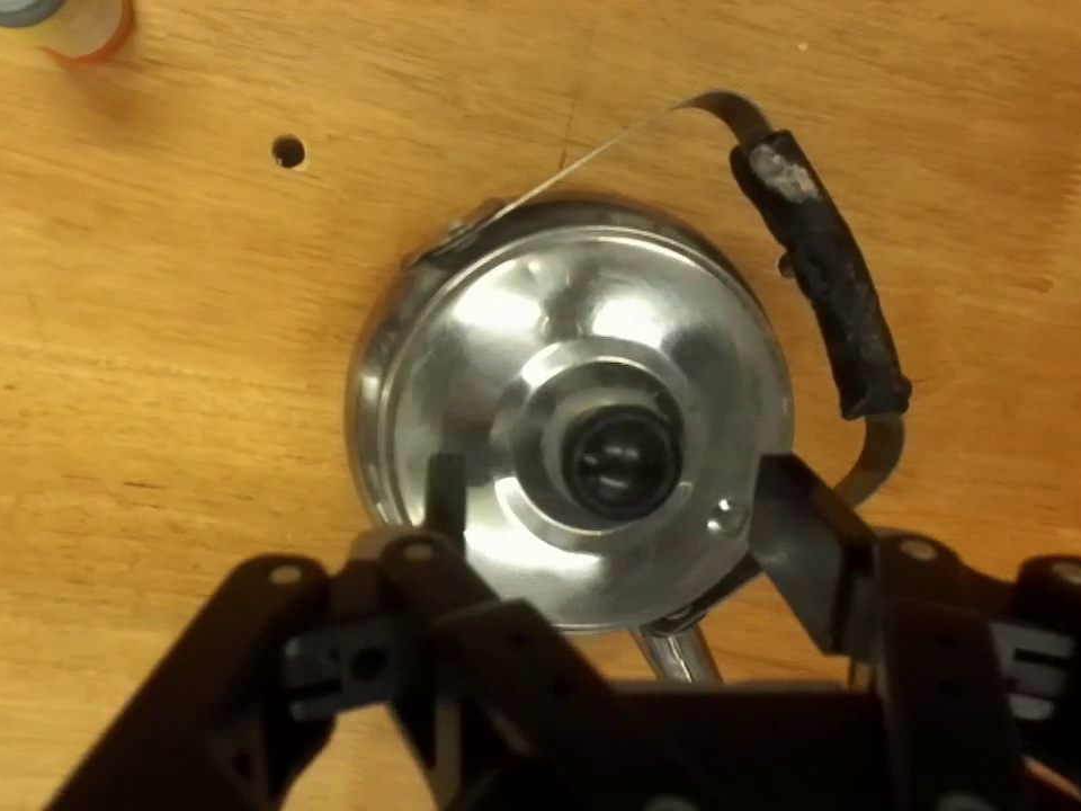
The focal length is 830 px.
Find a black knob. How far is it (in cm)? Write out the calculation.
Location: (624, 448)
Endpoints: (621, 406), (621, 519)
Apparent size = 519 - 406 = 113 px
Real size: about 2.5 cm
Distance = focal length * real size / apparent size = 830 * 2.5 / 113 = 18.4 cm
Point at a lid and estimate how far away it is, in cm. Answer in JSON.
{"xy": [569, 362], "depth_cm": 18.2}
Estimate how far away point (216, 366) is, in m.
0.248
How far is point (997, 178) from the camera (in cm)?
25.7
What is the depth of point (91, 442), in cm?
25.0
